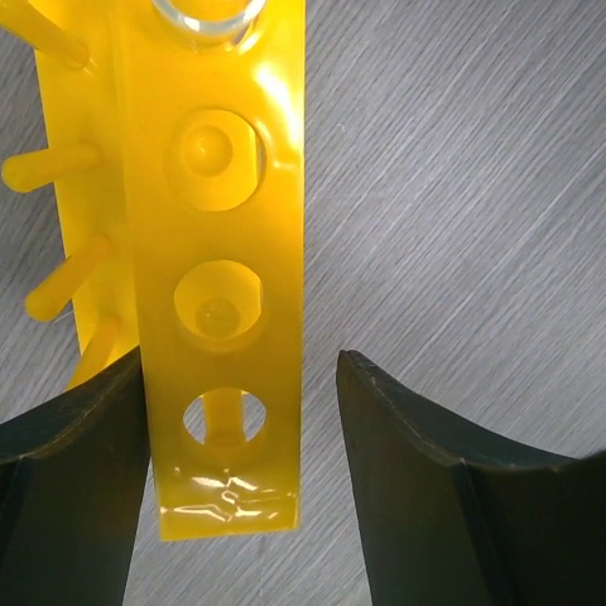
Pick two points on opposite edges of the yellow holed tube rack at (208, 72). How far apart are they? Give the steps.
Physical size ≈ 3.8 cm
Opposite edges: (134, 270), (302, 270)
Size in pixels = 302 - 134 = 168 px
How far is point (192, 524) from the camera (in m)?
0.130
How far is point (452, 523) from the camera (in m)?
0.064
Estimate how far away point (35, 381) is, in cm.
21.1
